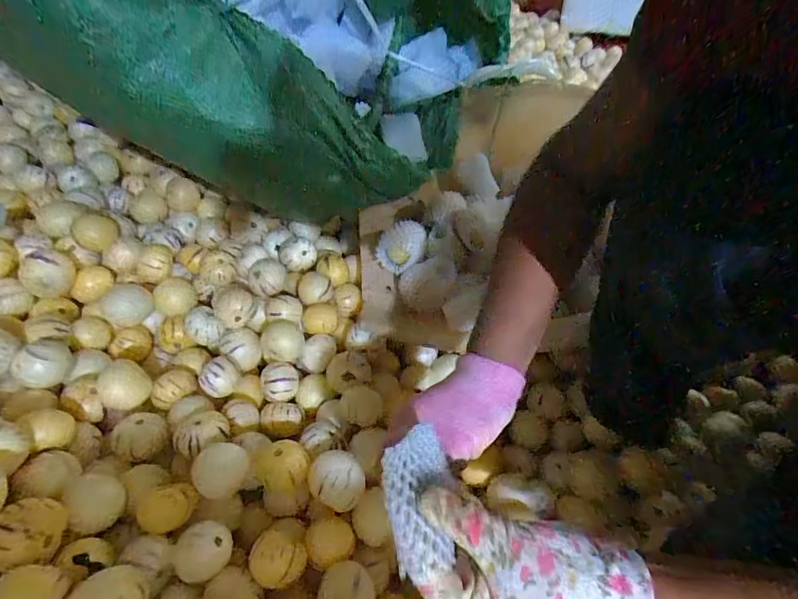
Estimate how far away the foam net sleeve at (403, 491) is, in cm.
27.1
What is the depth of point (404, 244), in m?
0.583
